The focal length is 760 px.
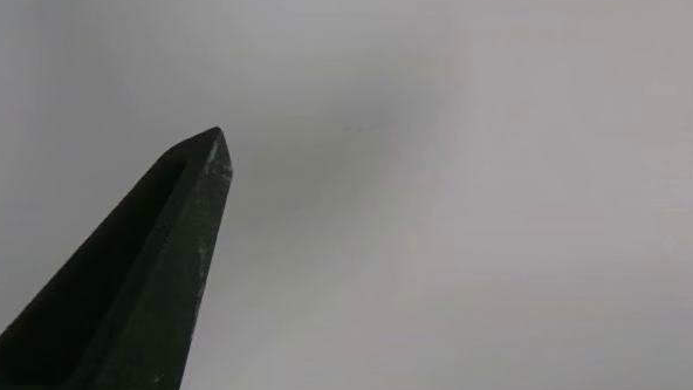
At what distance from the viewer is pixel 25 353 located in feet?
0.279

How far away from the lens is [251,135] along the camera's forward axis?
11.51 inches

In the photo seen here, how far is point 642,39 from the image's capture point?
0.262 m

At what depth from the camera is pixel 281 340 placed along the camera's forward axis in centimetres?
28.8

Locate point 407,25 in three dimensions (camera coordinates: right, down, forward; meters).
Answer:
(0.024, -0.063, 0.281)

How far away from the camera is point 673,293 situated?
10.15 inches

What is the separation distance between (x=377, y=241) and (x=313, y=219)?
0.026 m

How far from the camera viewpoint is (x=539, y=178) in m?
0.269

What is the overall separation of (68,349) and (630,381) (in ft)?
0.737

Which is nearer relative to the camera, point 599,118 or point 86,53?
point 599,118

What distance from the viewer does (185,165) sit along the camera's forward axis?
0.371ft

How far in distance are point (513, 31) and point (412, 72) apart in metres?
0.040

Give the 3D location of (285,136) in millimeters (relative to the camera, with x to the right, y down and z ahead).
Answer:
(-22, -22, 290)

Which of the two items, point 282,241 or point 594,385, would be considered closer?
point 594,385

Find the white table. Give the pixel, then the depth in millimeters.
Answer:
(407, 42), 280 millimeters

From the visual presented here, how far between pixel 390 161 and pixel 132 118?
10.1 cm

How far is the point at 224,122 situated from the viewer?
0.967 ft

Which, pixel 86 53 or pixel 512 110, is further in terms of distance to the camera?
pixel 86 53
